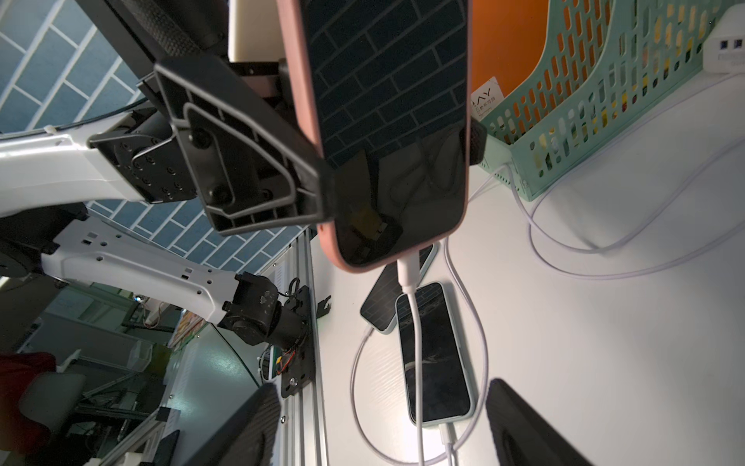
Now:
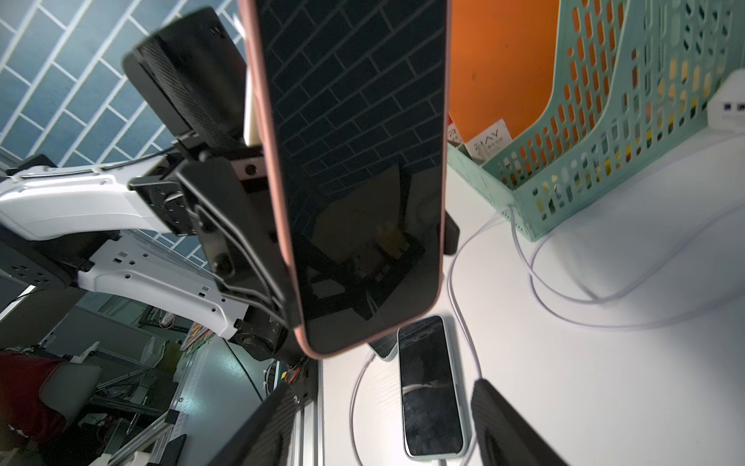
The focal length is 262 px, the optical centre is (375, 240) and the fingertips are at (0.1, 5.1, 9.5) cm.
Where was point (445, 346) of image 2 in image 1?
[446, 311]
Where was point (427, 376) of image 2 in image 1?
[429, 346]
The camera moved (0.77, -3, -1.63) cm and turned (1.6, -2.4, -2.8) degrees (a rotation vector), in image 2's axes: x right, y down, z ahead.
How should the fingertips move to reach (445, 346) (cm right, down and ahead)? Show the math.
Same point in image 1: (446, 311)
Lens distortion: small, but non-square pixels can throw off triangulation
Depth by eye ≈ 33.5 cm
Right of the camera ≈ 9.0 cm
Down from the camera ≈ 12.6 cm
Offset = (right, down, depth) − fingertips = (9.0, 12.6, 33.5) − (0.1, 5.1, 9.5) = (8.9, 7.5, 24.0) cm
Between the fingers? no
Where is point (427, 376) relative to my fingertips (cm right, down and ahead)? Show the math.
Same point in image 1: (429, 346)
Lens distortion: small, but non-square pixels can throw off triangulation
Depth by eye ≈ 32.6 cm
Right of the camera ≈ 6.5 cm
Down from the camera ≈ 15.7 cm
Offset = (right, down, depth) − fingertips = (6.5, 15.7, 32.6) − (0.1, 5.1, 9.5) = (6.4, 10.6, 23.1) cm
Between the fingers? no
